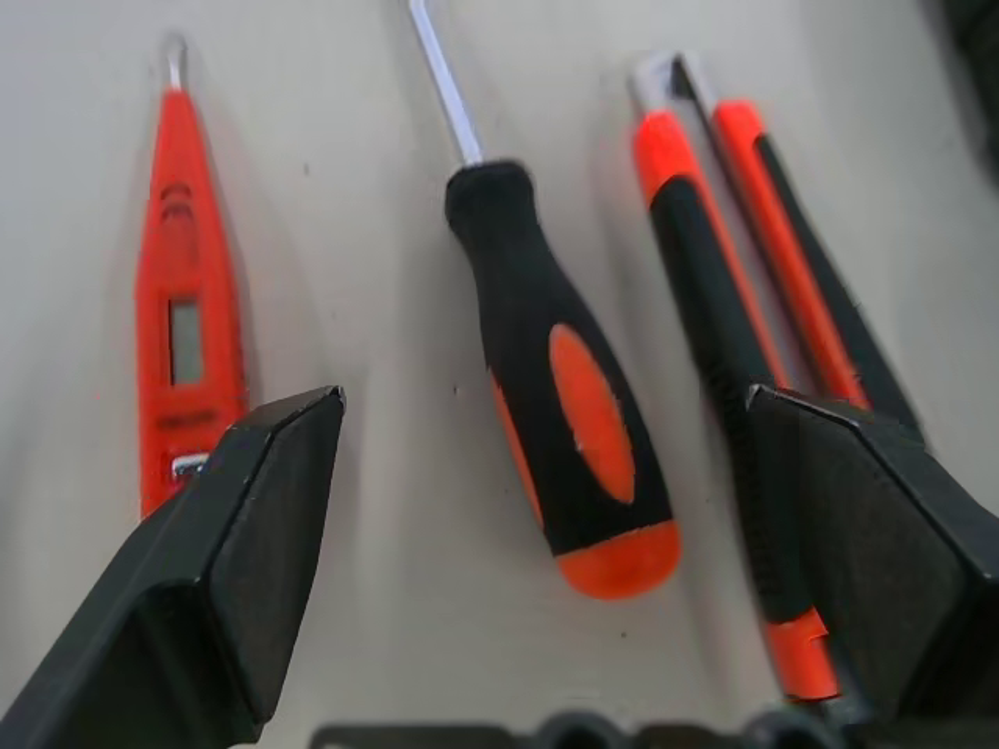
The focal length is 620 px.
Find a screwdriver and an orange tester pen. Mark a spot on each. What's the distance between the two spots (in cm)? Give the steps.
Screwdriver: at (562, 423), depth ≈ 10.8 cm
Orange tester pen: at (180, 334), depth ≈ 11.9 cm
Difference across the image ≈ 7.5 cm
Depth difference = 11.9 − 10.8 = 1.1 cm
Straight-line distance = √(difference across the image² + depth difference²) = √(7.5² + 1.1²) = 7.6 cm
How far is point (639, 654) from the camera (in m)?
0.11
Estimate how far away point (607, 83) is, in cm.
15.4
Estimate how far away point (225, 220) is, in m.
0.13
